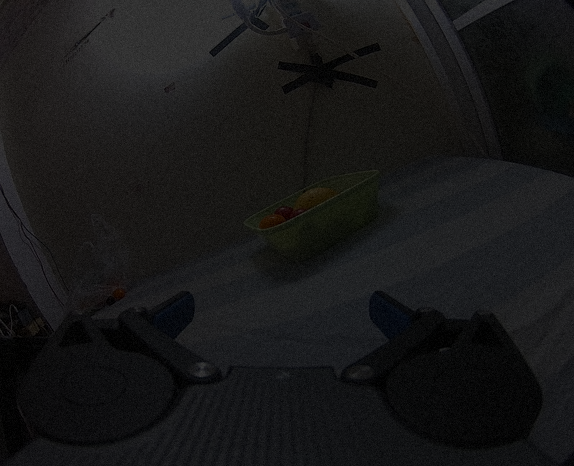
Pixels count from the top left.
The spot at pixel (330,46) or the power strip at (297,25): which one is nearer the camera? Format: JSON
{"answer": "power strip at (297,25)"}
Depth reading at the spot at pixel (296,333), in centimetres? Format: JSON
{"answer_cm": 19}
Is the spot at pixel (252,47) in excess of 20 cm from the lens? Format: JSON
{"answer": true}
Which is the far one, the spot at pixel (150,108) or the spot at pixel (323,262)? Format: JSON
{"answer": "spot at pixel (150,108)"}
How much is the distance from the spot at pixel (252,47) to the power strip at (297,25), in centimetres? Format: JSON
{"answer_cm": 13}
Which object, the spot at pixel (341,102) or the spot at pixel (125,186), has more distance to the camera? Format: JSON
{"answer": "spot at pixel (125,186)"}
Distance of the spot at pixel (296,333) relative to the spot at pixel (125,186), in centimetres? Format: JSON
{"answer_cm": 60}
